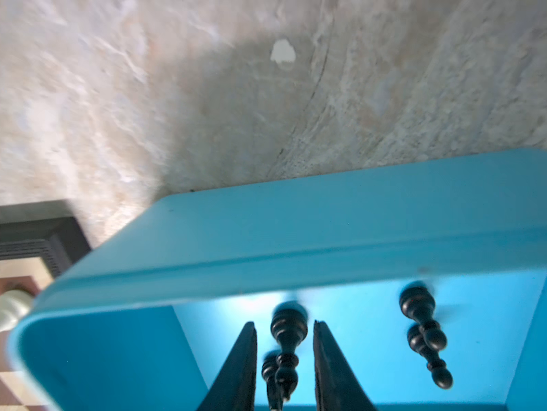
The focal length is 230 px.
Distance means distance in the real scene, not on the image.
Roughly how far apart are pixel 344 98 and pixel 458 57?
3.9 centimetres

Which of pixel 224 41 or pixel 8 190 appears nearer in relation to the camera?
pixel 224 41

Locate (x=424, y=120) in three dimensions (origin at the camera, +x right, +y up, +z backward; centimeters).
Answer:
(5.6, 3.0, -8.4)

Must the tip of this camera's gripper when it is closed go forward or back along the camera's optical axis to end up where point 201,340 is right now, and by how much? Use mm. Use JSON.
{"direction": "forward", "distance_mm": 44}

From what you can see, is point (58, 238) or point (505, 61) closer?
point (505, 61)

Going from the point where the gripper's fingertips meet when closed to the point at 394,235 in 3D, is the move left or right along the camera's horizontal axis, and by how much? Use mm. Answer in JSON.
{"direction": "right", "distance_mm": 22}

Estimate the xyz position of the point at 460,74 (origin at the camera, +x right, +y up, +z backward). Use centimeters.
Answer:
(6.5, 4.3, -7.7)

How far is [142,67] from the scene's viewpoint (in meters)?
0.088

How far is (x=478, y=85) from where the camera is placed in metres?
0.078

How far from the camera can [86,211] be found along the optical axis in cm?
11.6

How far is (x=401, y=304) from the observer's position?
0.366ft

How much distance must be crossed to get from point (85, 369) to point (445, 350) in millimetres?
163

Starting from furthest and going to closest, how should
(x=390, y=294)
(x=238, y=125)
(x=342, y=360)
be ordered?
1. (x=390, y=294)
2. (x=238, y=125)
3. (x=342, y=360)

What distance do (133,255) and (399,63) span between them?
0.101m

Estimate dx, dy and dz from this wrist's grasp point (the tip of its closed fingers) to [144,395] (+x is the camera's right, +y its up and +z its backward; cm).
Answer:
(-5.8, -2.7, -0.8)

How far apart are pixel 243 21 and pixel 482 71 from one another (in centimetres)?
8.4

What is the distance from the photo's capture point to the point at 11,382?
153 mm

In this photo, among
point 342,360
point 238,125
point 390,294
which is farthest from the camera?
point 390,294

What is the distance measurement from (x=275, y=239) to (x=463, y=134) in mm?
84

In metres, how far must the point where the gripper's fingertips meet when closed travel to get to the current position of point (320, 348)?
0.021

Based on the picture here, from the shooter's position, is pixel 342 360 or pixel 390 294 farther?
pixel 390 294

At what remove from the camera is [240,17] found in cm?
7.8

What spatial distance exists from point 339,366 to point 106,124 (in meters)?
0.120

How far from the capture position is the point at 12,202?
118 mm

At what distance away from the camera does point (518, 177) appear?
2.46 inches

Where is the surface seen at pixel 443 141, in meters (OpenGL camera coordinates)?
(0.065, 0.023, -0.086)

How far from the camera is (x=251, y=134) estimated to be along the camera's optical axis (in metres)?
0.093
